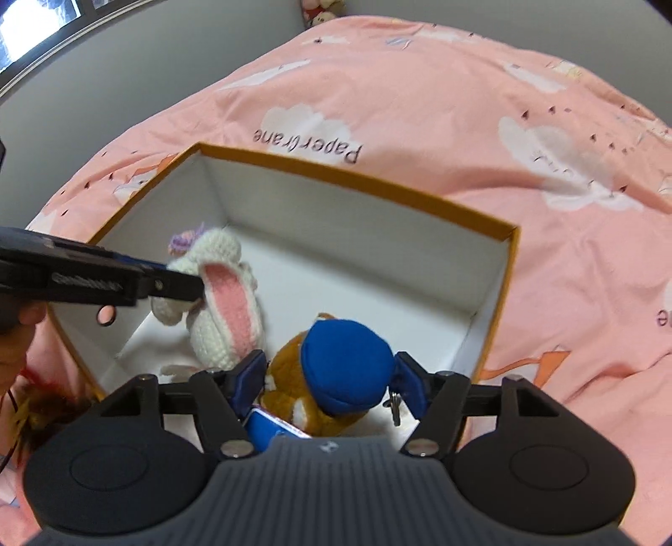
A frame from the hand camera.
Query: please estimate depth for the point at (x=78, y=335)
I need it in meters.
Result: 0.210 m
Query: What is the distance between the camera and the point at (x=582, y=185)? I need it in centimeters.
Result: 30.1 cm
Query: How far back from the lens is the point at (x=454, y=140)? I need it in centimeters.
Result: 32.3 cm
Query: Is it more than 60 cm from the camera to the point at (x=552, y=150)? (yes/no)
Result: no
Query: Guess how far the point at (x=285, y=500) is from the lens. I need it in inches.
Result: 1.7 in
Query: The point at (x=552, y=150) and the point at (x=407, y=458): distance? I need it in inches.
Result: 18.0 in
